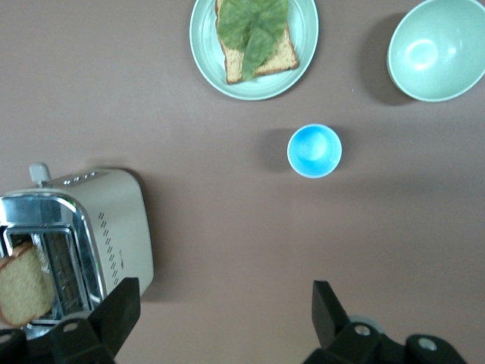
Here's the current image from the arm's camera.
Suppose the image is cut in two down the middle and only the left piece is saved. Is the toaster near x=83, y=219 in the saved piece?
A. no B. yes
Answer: B
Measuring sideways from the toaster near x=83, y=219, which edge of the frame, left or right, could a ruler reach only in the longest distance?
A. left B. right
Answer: B
